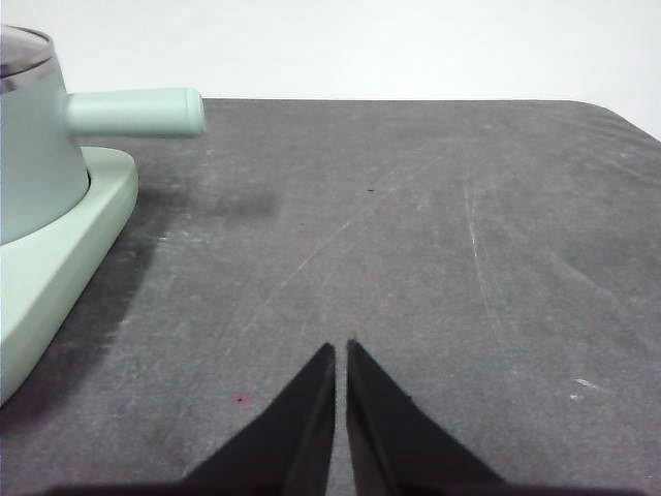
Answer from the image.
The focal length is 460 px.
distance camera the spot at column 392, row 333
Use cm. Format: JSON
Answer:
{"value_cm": 29.2}
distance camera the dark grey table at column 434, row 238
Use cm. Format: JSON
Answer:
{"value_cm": 38.4}
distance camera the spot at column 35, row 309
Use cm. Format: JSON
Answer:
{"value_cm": 22.9}
